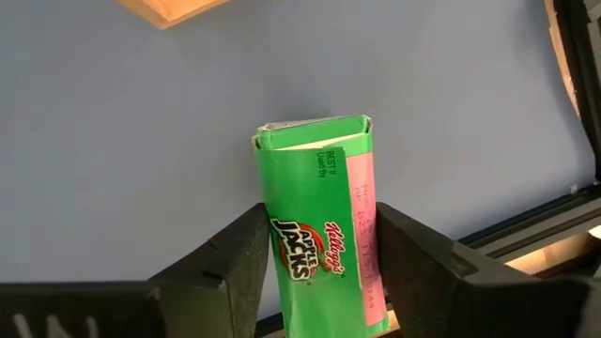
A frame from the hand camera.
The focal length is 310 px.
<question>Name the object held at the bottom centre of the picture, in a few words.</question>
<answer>A small Apple Jacks cereal box</answer>
<question>Pick the nearer of the spot at [21, 87] and the spot at [545, 269].</question>
<answer>The spot at [21, 87].</answer>
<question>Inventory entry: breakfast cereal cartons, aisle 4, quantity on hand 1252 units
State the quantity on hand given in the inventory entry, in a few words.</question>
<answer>1252 units</answer>
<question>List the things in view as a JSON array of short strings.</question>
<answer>["green cereal box", "black gripper fingers", "grey surface", "wooden object at the top edge", "black and silver frame edge at the right"]</answer>
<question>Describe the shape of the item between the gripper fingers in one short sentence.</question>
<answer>It is a rectangular box with a narrow side facing the camera.</answer>
<question>How far off is the narrow side panel at [319, 216] from whoever took this picture?</question>
<answer>Approx. 9.1 cm.</answer>
